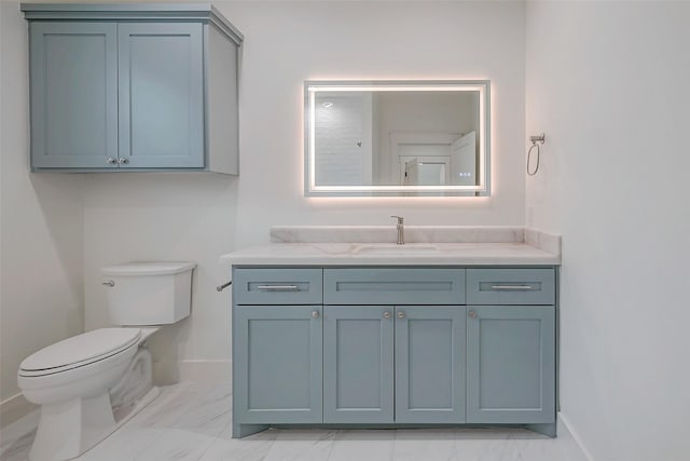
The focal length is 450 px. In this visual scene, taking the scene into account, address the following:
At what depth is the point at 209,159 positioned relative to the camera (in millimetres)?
2412

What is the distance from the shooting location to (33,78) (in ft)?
7.89

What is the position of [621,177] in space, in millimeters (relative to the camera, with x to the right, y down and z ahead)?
(950, -181, 1552)

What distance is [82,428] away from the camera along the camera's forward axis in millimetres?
2061

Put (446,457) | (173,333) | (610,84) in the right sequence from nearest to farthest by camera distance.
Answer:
1. (610,84)
2. (446,457)
3. (173,333)

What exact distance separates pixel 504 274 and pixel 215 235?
66.9 inches

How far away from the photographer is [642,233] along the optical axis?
142cm

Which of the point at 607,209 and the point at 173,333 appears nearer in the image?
the point at 607,209

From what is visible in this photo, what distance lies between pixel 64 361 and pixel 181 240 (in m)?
1.00

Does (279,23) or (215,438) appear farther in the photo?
(279,23)

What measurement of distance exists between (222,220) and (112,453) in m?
1.34

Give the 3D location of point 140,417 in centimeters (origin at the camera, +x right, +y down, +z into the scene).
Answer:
(-108, 99, 239)

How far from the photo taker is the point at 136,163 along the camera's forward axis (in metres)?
2.42

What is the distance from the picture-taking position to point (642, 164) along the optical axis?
142 centimetres

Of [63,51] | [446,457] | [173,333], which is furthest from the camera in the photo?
[173,333]

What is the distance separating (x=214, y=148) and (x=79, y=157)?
717mm

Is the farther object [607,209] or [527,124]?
[527,124]

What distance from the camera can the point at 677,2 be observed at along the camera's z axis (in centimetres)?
124

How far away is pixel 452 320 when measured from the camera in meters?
2.11

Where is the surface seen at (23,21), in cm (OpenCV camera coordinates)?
(-171, -111, 241)

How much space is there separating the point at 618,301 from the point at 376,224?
56.9 inches

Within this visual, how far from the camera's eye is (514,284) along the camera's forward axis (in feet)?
6.90

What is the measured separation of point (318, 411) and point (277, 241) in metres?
1.05
